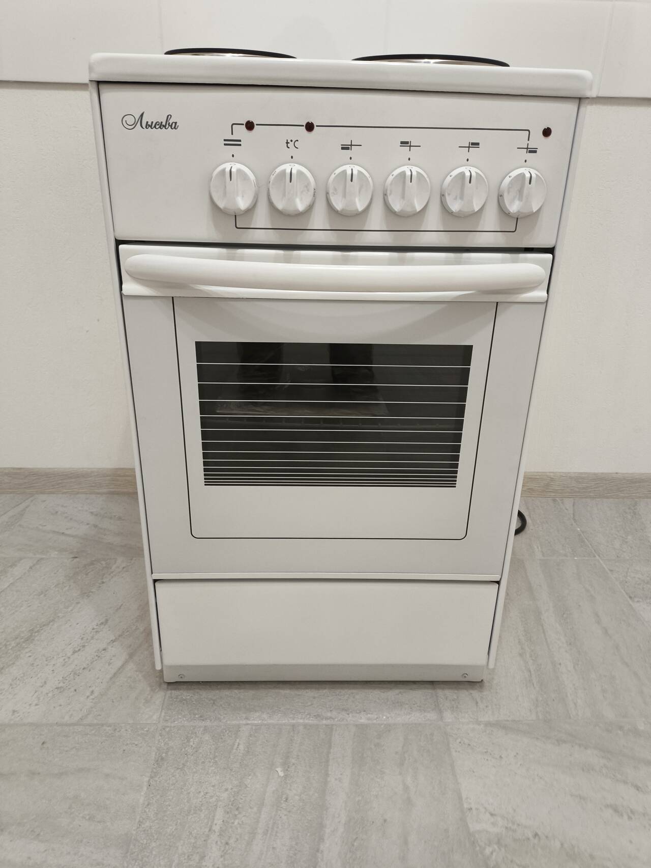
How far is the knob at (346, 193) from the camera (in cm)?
64.9
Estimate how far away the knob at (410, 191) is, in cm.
65.0
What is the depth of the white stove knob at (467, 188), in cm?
65.2
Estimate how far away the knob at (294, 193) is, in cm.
64.7
